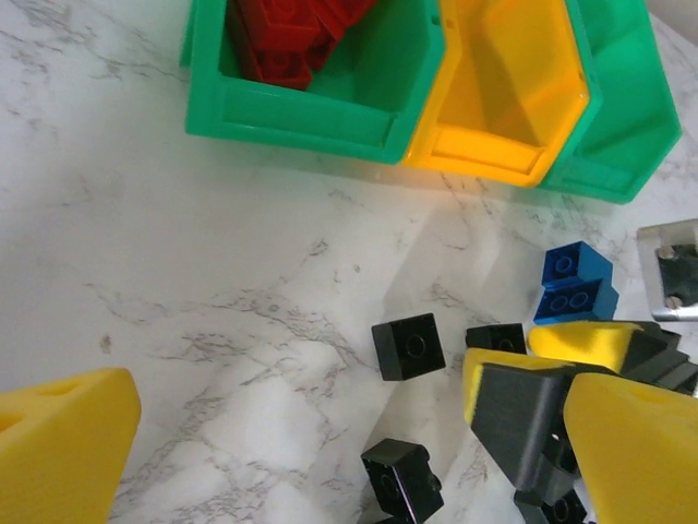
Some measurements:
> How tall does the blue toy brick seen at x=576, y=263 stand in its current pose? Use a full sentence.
In this pose, the height of the blue toy brick seen at x=576, y=263 is 3.5 cm.
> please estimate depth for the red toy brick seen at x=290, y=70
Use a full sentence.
The red toy brick seen at x=290, y=70 lies at roughly 23.9 cm from the camera.
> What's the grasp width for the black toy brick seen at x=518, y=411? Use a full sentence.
In reality, the black toy brick seen at x=518, y=411 is 3.6 cm wide.
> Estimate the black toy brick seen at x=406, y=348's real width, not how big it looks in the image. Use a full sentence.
The true width of the black toy brick seen at x=406, y=348 is 3.6 cm.
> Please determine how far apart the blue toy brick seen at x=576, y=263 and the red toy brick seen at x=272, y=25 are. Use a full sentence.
Taking depth into account, the blue toy brick seen at x=576, y=263 and the red toy brick seen at x=272, y=25 are 26.3 cm apart.
